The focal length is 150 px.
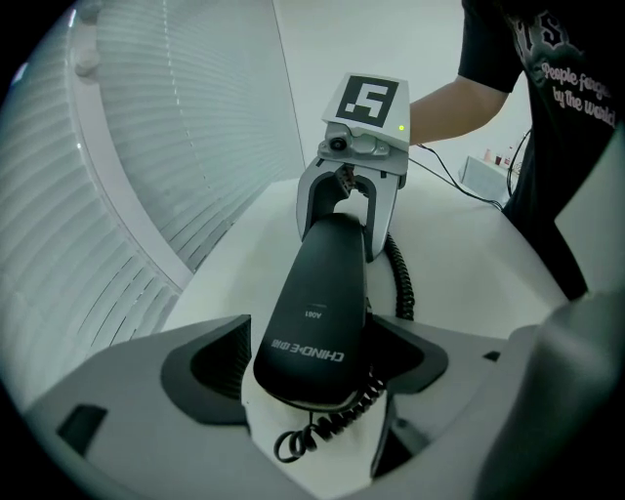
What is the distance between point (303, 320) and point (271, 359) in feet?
0.10

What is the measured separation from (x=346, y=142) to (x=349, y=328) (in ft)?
0.53

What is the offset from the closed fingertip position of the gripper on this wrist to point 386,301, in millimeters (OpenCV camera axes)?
(64, -1, 24)

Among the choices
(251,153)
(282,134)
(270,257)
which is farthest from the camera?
(282,134)

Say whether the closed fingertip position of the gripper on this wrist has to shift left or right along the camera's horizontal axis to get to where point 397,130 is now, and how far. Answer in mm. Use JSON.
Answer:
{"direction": "right", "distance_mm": 66}

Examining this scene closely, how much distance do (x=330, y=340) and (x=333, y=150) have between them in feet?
0.56

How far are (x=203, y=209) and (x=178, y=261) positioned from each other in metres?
0.12

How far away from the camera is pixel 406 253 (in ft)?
0.56

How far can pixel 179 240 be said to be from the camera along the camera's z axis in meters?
0.21

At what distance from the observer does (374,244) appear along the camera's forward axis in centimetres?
14.1

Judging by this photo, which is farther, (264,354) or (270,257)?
(270,257)

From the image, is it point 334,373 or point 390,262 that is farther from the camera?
point 390,262

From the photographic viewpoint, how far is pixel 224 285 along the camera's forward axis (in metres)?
0.18

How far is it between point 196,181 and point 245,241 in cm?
16.8

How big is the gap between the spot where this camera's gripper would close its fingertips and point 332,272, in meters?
0.04

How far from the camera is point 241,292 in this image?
0.561ft

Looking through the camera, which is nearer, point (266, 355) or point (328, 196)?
point (266, 355)

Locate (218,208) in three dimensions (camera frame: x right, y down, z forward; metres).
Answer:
(-0.220, -0.094, 0.301)

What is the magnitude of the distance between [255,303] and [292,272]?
7.8 centimetres

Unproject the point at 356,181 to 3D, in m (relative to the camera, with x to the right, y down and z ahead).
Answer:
(0.048, -0.075, 0.151)

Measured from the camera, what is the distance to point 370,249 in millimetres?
142

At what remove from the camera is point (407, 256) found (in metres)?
0.17

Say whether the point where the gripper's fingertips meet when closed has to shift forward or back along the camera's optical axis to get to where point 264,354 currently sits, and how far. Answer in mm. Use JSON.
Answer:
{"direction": "back", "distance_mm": 36}

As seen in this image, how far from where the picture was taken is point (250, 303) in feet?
0.52

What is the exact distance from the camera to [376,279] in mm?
154

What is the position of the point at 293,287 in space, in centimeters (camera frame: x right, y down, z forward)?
(-1.5, 2.8, 10.6)

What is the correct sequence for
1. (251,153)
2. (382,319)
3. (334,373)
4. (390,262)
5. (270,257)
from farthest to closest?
(251,153) → (270,257) → (390,262) → (382,319) → (334,373)
